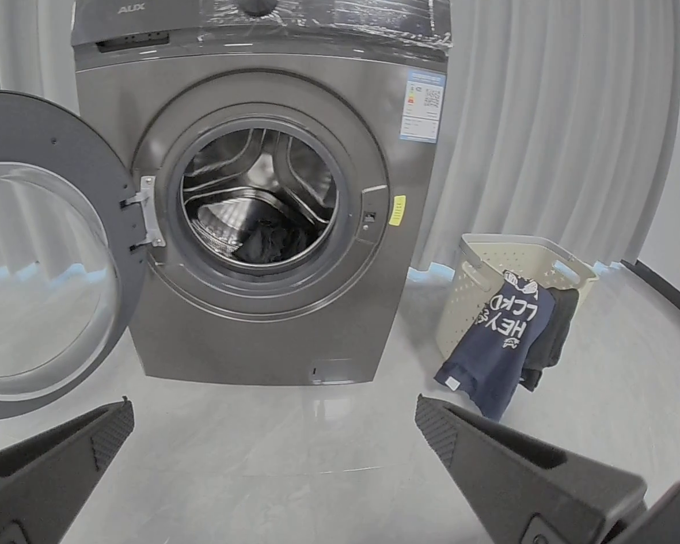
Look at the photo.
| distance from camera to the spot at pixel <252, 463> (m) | 0.55 |
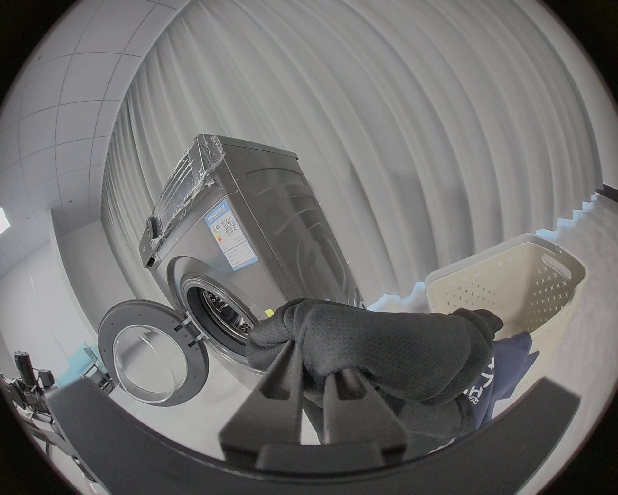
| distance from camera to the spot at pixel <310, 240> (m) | 0.42 |
